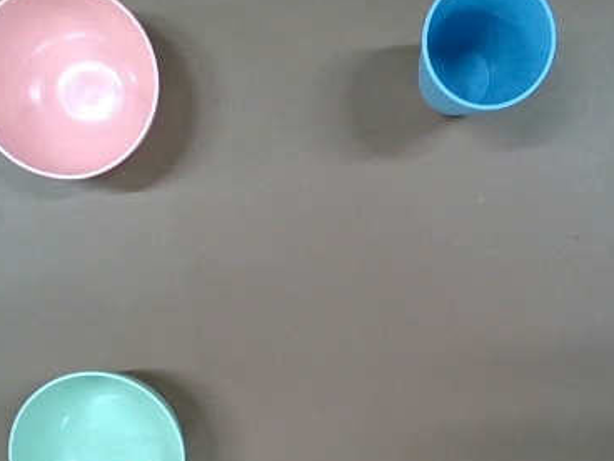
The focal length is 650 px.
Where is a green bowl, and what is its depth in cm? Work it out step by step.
Pixel: (95, 445)
Edge pixels: (9, 456), (184, 456)
Apparent size = 184 − 9 = 175 px
True size ≈ 13.4 cm
Depth = focal length × true size / apparent size = 650 × 13.4 / 175 = 49.8 cm
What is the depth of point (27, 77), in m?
0.481
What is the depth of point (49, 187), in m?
0.513
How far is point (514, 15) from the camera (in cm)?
42.4
